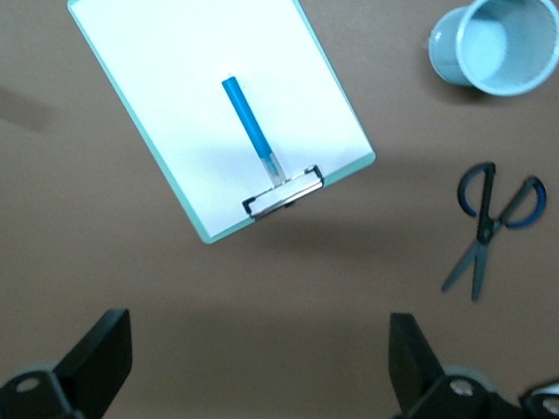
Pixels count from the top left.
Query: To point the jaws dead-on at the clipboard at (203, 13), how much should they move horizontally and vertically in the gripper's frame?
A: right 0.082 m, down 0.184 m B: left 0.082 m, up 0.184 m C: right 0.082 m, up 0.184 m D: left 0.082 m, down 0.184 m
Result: B
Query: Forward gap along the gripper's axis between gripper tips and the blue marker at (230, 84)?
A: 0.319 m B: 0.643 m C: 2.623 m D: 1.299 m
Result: A
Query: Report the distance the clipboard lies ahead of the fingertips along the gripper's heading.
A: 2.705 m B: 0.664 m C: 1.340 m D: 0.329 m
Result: D
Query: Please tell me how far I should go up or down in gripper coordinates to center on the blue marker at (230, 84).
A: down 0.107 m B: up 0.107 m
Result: B
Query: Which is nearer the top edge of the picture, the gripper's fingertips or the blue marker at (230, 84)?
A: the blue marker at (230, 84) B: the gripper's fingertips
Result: A
